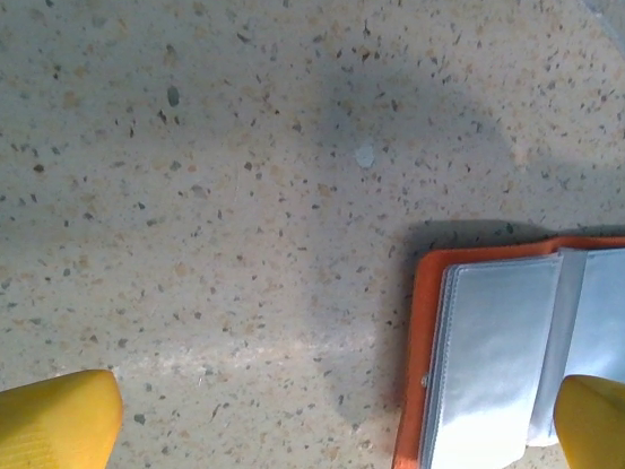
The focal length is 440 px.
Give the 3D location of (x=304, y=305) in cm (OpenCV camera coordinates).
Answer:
(-0.3, 2.5, 15.7)

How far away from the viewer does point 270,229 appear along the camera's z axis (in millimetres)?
147

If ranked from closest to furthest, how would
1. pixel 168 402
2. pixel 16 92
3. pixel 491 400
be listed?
pixel 16 92, pixel 168 402, pixel 491 400

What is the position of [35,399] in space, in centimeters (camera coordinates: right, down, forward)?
(-4.8, 2.9, 7.7)

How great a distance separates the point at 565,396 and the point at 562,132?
125 millimetres

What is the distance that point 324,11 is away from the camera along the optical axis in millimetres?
135

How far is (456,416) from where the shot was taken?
0.170 metres

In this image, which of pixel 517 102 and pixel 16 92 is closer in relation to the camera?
pixel 16 92

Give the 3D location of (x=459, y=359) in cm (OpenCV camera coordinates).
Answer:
(5.6, 4.7, 16.4)

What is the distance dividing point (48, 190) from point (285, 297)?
7.9cm

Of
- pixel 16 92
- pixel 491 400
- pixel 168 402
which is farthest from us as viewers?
pixel 491 400

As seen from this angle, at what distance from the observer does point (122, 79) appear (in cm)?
12.3

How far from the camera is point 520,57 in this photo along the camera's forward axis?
0.524 ft

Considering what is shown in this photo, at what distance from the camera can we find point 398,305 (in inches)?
6.68

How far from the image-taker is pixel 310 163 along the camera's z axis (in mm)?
145

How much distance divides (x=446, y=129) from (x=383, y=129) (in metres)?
0.025

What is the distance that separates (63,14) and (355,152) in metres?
0.091

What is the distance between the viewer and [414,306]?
0.160 meters

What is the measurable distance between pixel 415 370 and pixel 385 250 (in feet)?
0.153

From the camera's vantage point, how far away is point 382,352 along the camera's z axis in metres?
0.173

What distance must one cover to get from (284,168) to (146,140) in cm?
4.2

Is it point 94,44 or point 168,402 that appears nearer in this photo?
point 94,44
